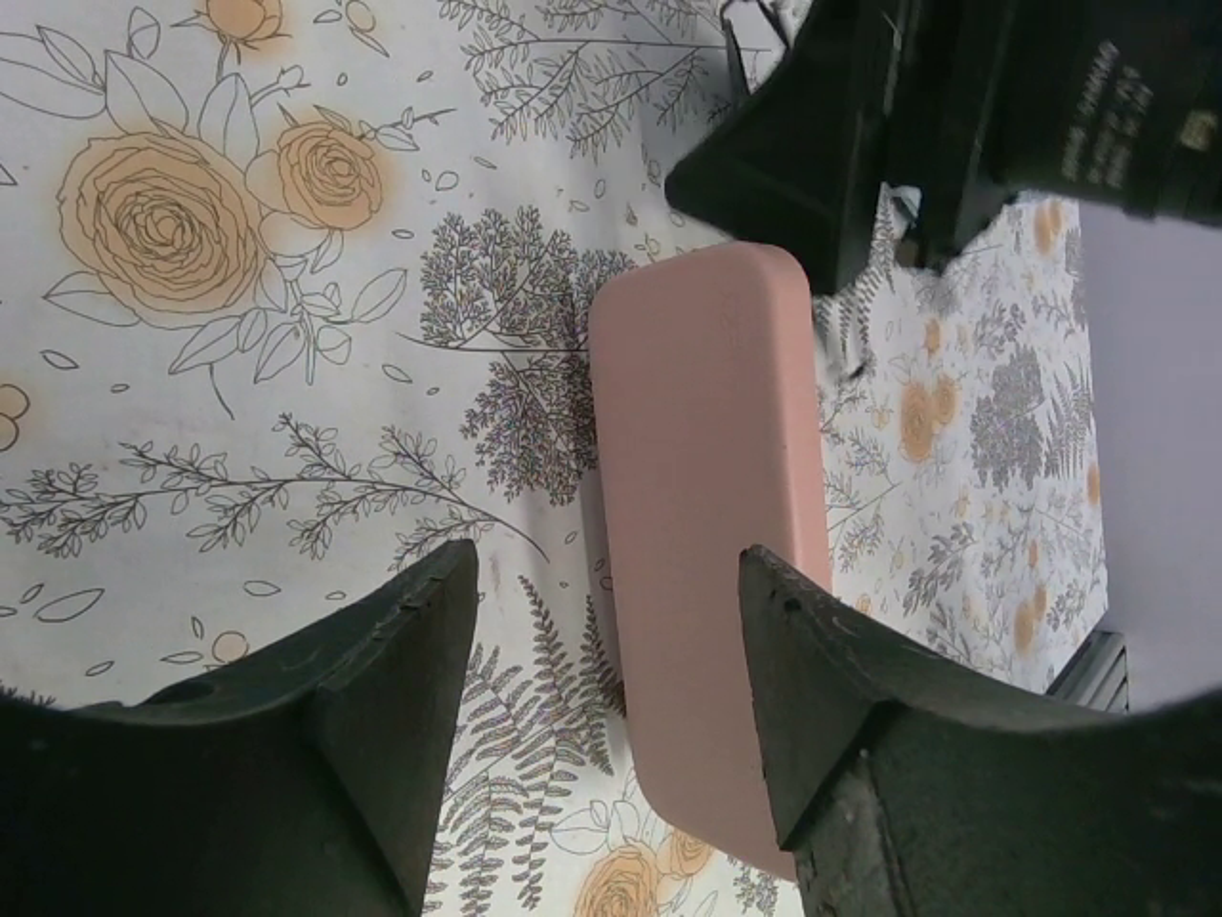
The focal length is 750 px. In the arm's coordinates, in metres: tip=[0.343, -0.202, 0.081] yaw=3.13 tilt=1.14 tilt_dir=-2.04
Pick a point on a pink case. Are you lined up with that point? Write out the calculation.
Pink case: at (701, 335)
Where the gripper would land, going straight down: (423, 552)
Offset right in the picture ≈ 0.038 m
Offset up in the picture ≈ 0.055 m
Picture right, in the arm's axes = (cos(yaw), sin(yaw)) = (cos(3.13), sin(3.13)) = (-1.000, 0.012)
Picture up, in the arm's axes = (-sin(yaw), cos(yaw)) = (-0.012, -1.000)
Move = offset right · picture right + offset up · picture up = 0.038 · (-1.000, 0.012) + 0.055 · (-0.012, -1.000) = (-0.039, -0.055) m
Goal = tip + move = (0.343, -0.202) + (-0.039, -0.055) = (0.304, -0.257) m
Length of the move = √((-0.039)² + (-0.055)²) = 0.067 m
Lined up (within 0.02 m)? 0.067 ≥ 0.02, so no
